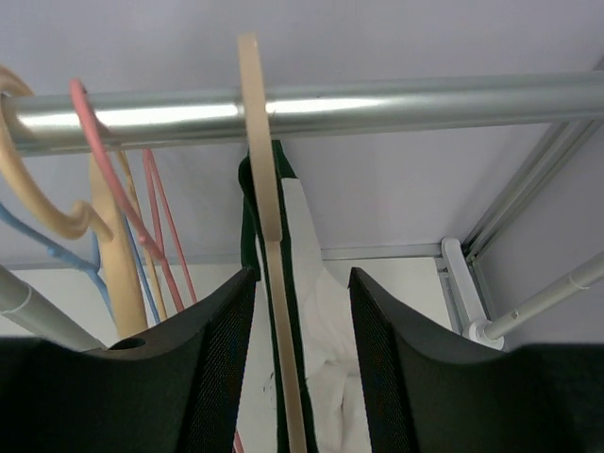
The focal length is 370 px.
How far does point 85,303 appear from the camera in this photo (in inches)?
24.17

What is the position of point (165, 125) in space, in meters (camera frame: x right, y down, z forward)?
(-0.048, -0.035, 0.125)

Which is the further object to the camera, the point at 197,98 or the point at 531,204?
the point at 531,204

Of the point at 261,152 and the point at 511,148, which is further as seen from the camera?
the point at 511,148

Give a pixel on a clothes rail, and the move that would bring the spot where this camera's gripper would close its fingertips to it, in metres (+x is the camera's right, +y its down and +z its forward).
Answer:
(377, 99), offset (0.026, -0.062, -0.020)

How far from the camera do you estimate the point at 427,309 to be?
24.66 inches

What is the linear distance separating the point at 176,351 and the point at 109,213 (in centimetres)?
11.3

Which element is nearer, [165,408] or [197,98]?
[165,408]

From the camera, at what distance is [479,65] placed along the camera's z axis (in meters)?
0.374

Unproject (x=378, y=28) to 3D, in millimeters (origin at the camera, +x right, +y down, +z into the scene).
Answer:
(67, -183, 335)

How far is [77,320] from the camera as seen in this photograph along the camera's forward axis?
59.9cm

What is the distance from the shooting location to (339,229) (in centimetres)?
63.1

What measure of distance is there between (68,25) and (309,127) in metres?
0.310

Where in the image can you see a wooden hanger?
[266, 188]

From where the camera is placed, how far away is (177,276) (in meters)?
0.645

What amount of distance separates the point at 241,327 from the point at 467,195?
541 millimetres

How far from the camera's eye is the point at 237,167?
48.4cm

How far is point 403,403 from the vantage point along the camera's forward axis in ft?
0.233

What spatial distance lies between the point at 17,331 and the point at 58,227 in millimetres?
615
